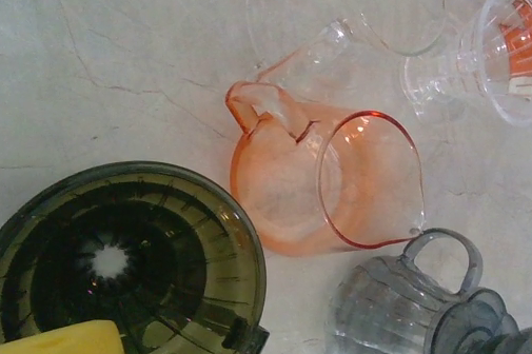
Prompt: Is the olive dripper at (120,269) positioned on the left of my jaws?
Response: Yes

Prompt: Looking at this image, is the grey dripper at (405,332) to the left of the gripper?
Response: No

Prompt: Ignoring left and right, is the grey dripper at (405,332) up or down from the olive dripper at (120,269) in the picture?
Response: Down

